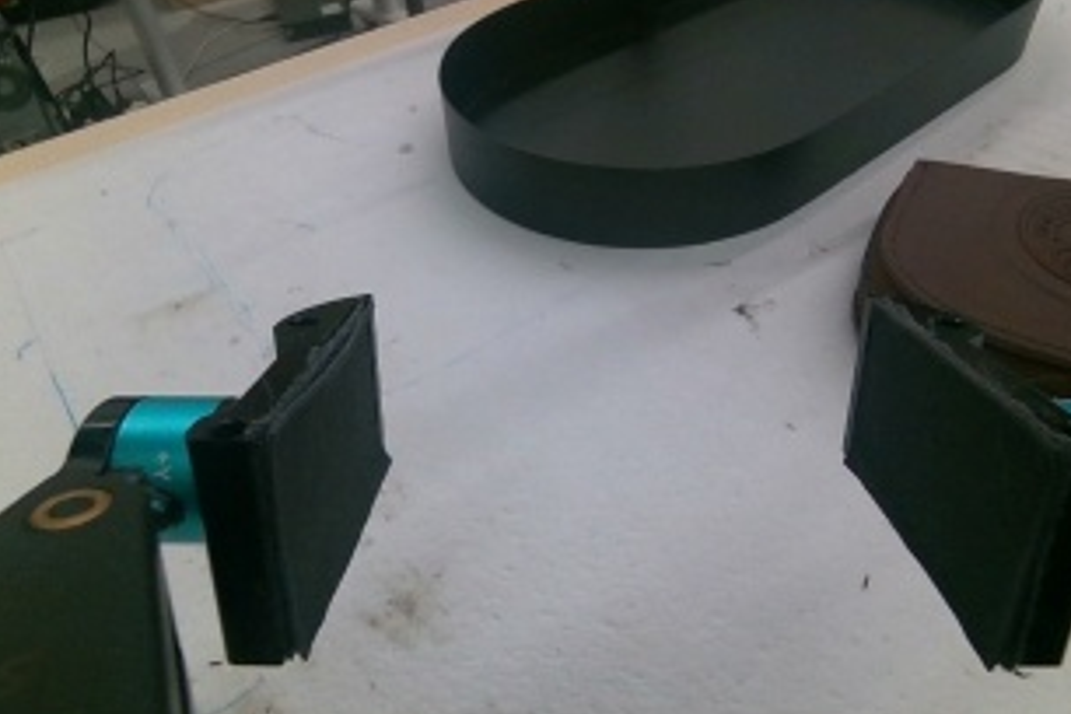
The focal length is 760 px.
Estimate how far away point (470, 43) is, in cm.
30.9
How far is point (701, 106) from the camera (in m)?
0.314
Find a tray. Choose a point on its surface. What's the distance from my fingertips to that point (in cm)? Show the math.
Where the fingertips would meet: pixel (614, 389), depth: about 11.4 cm
Tray: pixel (680, 89), depth: about 32.6 cm
Ahead = object depth - fingertip depth = 32.6 - 11.4 = 21.2 cm
Right of the fingertips: about 4.7 cm
Down from the fingertips: about -11.5 cm
Straight-line distance = sqrt(ahead^2 + right^2 + down^2) = sqrt(21.2^2 + 4.7^2 + (-11.5)^2) = 24.6 cm
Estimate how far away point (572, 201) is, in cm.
24.3
